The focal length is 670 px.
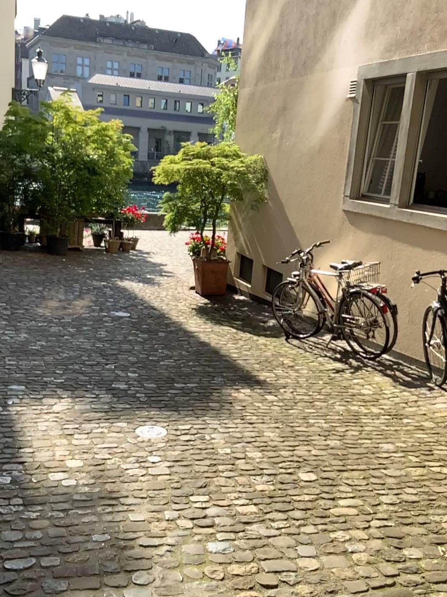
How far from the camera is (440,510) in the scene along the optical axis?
10.7 ft

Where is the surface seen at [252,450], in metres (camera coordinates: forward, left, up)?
(3.85, -0.16, -0.88)

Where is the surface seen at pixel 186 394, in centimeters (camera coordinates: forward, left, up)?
(491, 27, -70)

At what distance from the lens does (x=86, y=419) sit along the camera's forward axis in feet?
13.6

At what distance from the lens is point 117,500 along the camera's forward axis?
3075 millimetres

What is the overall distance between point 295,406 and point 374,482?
1242 mm

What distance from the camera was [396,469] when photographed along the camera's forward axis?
146 inches

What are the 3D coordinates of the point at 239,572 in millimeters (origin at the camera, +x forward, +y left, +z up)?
(2576, -62, -1059)

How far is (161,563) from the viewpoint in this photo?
2.60m

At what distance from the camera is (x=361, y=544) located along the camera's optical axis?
287 cm

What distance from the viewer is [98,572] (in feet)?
8.17

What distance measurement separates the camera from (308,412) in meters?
4.59

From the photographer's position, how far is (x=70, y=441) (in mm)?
3757
